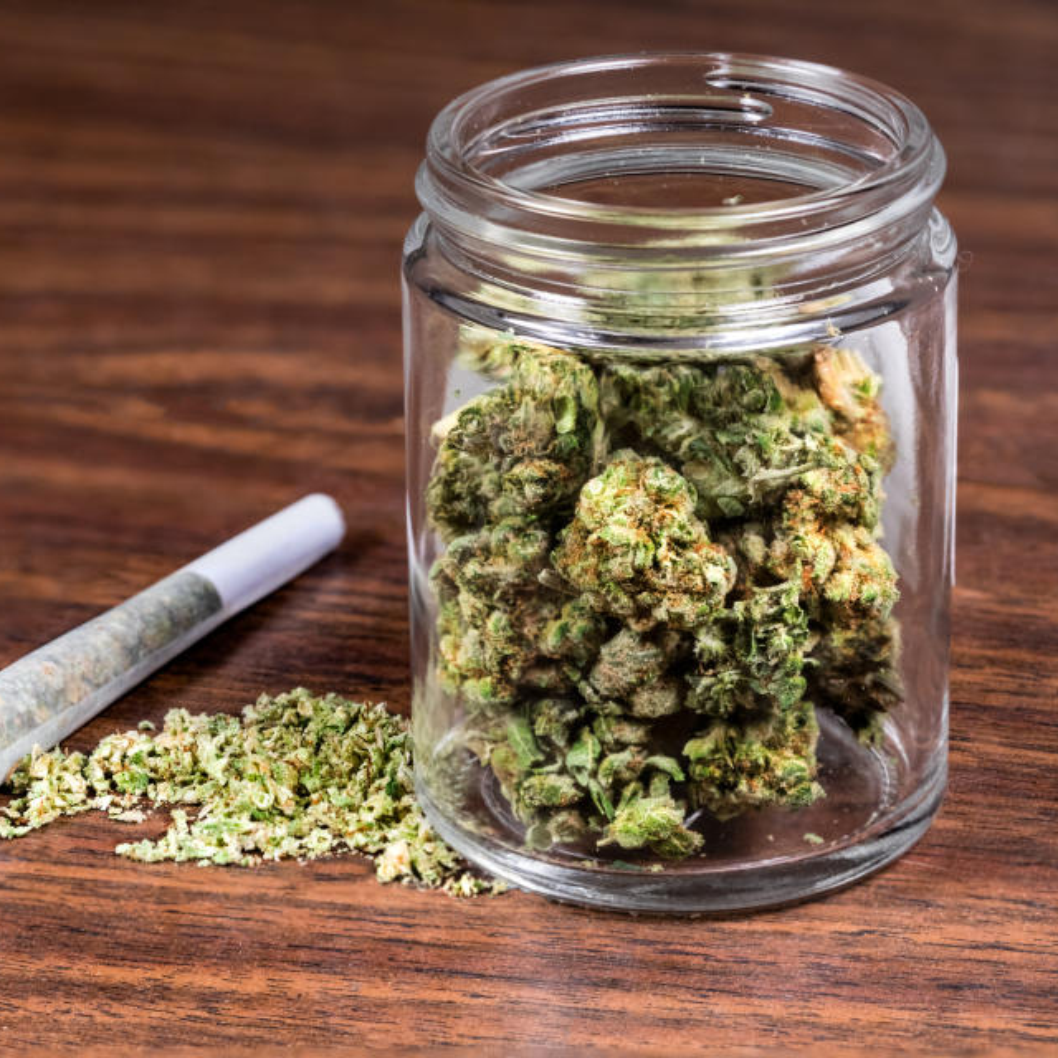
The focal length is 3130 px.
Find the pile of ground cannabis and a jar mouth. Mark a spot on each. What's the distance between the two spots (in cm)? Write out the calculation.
Pile of ground cannabis: pixel (252, 787), depth ≈ 36.3 cm
Jar mouth: pixel (680, 157), depth ≈ 36.1 cm
Offset across the image ≈ 8.8 cm
Depth offset = 36.3 − 36.1 = 0.2 cm
Distance = √(offset across the image² + depth offset²) = √(8.8² + 0.2²) = 8.8 cm
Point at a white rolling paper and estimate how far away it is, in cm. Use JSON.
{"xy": [19, 713], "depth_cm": 36.9}
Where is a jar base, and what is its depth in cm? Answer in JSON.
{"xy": [710, 872], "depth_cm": 34.1}
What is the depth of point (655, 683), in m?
0.33
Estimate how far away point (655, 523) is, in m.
0.33
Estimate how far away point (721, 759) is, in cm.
33.5
